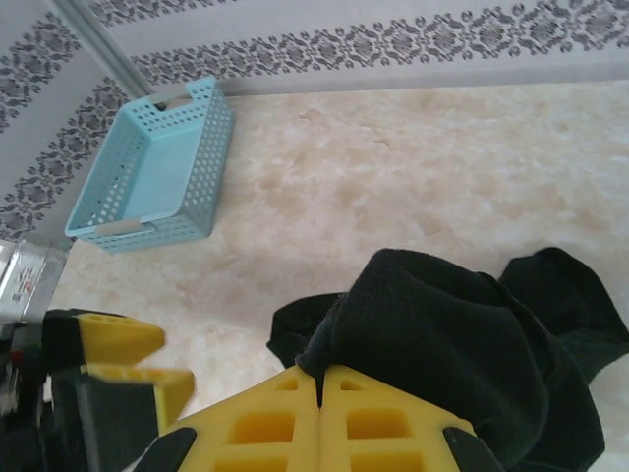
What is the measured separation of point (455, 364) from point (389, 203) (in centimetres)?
41.5

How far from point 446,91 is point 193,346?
0.508 meters

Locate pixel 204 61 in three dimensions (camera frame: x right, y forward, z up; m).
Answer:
(-0.205, 0.717, 0.333)

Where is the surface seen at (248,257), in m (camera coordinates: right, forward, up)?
(-0.092, 0.536, -0.023)

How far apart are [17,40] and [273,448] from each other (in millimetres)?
837

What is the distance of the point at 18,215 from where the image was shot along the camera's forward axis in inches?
26.21

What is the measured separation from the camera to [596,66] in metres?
0.490

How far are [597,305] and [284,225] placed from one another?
366 millimetres

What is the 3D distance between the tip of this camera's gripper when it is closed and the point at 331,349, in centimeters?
1.0

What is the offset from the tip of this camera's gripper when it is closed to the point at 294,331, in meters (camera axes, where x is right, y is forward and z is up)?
(-0.024, 0.351, -0.070)

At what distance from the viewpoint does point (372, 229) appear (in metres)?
0.491

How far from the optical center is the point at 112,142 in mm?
676

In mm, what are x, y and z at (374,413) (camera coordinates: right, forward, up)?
(11, 70, -32)

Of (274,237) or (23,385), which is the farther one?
(274,237)

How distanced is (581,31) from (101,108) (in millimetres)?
816

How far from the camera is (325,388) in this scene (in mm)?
77

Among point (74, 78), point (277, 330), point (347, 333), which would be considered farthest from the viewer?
point (74, 78)

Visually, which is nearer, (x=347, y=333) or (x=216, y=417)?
(x=216, y=417)

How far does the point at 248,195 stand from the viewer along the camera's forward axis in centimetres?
60.0

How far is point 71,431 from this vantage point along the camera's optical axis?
18.5 cm

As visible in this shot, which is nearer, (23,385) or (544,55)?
(23,385)

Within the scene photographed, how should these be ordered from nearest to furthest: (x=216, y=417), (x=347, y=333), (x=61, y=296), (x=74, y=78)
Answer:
(x=216, y=417), (x=347, y=333), (x=61, y=296), (x=74, y=78)

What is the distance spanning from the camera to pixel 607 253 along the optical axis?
15.09 inches

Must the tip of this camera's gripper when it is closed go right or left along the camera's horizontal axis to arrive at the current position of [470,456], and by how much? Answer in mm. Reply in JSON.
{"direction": "right", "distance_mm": 22}

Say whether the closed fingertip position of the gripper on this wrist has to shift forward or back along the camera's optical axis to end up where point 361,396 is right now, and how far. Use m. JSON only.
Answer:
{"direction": "back", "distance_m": 0.019}

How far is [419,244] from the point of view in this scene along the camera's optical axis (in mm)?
459

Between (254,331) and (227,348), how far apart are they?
0.126 feet
